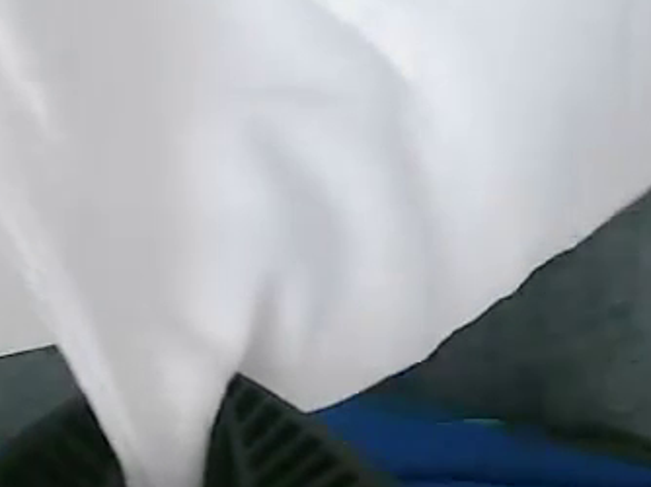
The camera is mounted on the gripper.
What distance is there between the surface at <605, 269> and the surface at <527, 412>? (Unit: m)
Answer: ~0.051 m
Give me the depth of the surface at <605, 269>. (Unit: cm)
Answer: Depth: 27.2 cm.
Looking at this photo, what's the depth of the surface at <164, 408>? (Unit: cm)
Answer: 12.4 cm.
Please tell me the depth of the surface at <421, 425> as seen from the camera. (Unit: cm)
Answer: Roughly 22.9 cm.
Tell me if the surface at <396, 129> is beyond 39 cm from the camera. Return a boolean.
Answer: False
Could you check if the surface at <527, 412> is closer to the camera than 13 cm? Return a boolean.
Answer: False
